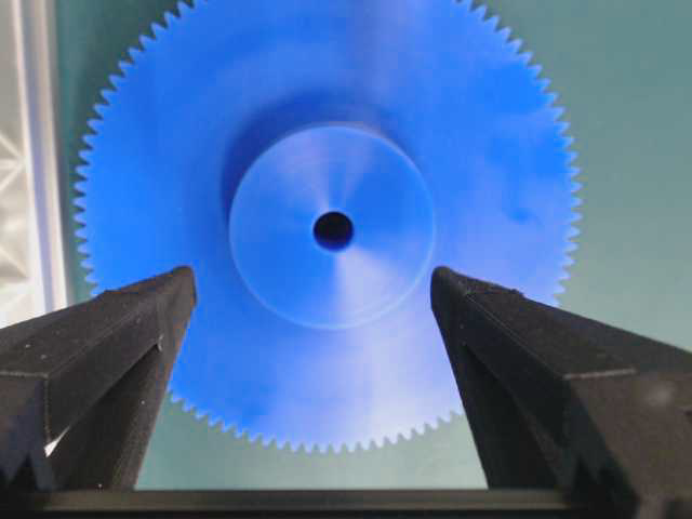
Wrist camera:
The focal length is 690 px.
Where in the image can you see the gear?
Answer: (325, 227)
